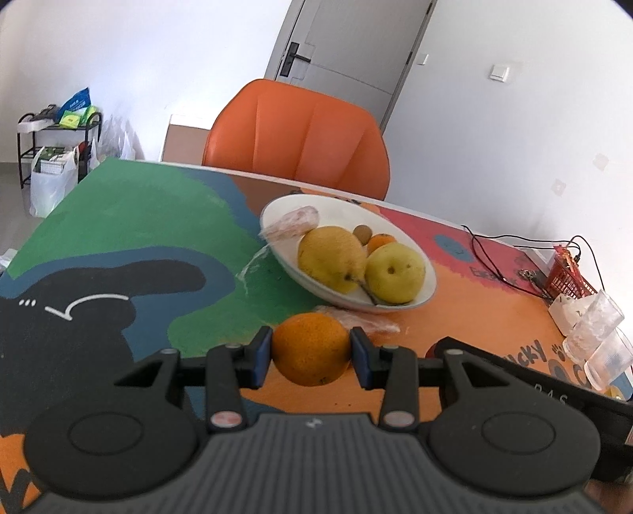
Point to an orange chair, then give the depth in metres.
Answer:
[297,135], 0.708 metres

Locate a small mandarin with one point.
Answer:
(381, 241)

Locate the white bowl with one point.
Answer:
(429,293)

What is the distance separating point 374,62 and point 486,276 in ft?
5.618

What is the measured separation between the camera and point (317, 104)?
0.707 metres

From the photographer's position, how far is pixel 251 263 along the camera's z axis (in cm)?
29.0

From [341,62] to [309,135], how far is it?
1.237 m

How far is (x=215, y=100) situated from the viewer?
1.505 meters

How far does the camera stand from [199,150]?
5.174 feet

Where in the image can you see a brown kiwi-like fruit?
(362, 232)

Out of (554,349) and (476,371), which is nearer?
(476,371)

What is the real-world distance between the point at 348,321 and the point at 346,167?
23.76 inches

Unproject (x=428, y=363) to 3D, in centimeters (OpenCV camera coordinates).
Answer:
(4.2, 3.6, 9.6)

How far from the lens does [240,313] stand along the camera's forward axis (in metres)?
0.233

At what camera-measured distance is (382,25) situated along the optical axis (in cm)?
138.5

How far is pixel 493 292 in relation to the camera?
0.432 metres

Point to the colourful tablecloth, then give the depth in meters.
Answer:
(139, 206), 0.302 meters

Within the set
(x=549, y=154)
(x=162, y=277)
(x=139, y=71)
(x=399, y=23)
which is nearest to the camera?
(x=162, y=277)

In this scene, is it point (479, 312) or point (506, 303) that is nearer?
point (479, 312)

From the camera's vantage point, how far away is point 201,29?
3.926ft

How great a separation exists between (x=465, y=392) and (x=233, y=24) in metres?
1.901

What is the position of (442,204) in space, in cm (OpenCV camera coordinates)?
(62.5, -28.9, 130.7)
